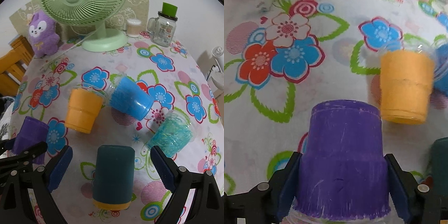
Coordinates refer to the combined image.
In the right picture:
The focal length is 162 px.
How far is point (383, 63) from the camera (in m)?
0.171
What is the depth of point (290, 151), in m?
0.171
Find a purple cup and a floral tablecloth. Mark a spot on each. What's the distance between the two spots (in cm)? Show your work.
Purple cup: pixel (344, 161), depth ≈ 8.5 cm
Floral tablecloth: pixel (248, 114), depth ≈ 17.2 cm
Offset across the image ≈ 11.7 cm
Depth offset = 17.2 - 8.5 = 8.7 cm
Straight-line distance = √(offset across the image² + depth offset²) = √(11.7² + 8.7²) = 14.6 cm
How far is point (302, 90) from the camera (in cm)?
19.0
